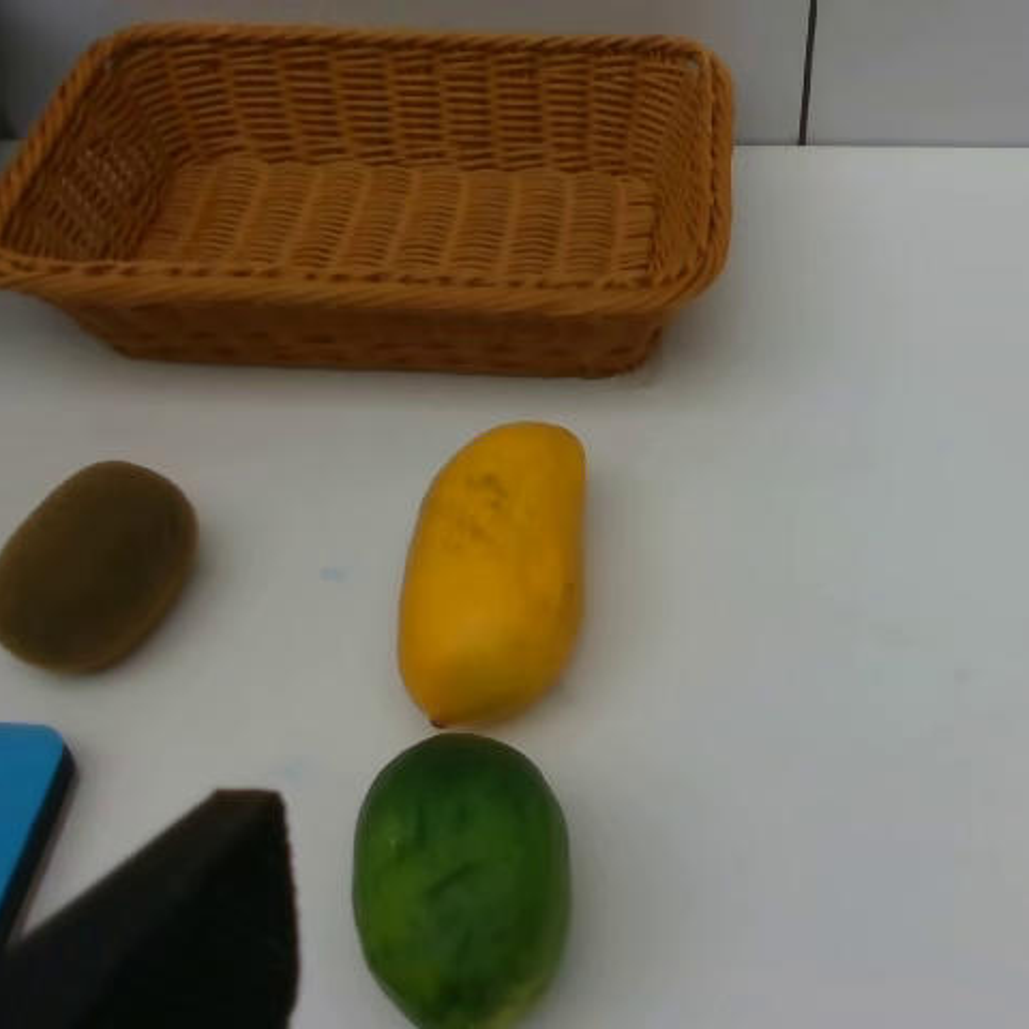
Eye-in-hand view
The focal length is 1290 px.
> Width across the mango located at column 491, row 567, please.
A) 2.9 cm
B) 5.8 cm
B
